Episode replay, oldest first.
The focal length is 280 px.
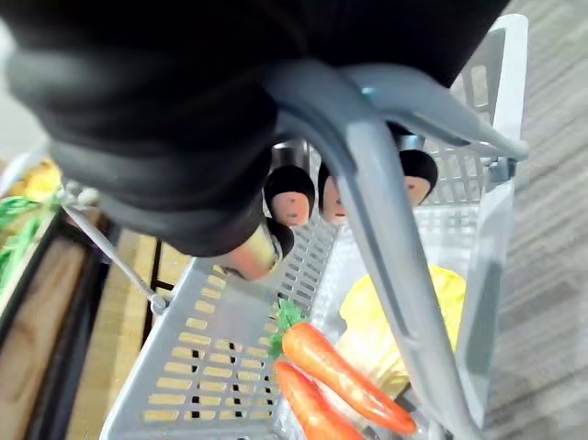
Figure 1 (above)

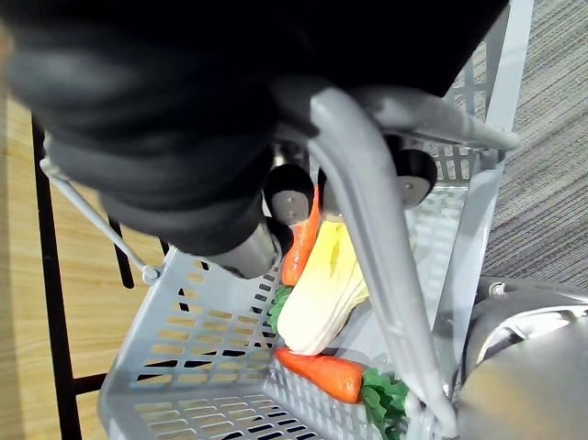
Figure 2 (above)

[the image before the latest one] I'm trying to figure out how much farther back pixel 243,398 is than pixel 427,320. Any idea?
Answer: 0.216 m
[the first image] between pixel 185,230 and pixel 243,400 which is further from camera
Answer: pixel 243,400
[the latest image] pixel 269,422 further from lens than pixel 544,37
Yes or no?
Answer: no
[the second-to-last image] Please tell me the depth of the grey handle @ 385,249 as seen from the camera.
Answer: 0.062 m
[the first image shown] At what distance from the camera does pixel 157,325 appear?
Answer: 0.228 m
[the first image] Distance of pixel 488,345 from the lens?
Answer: 0.133 m
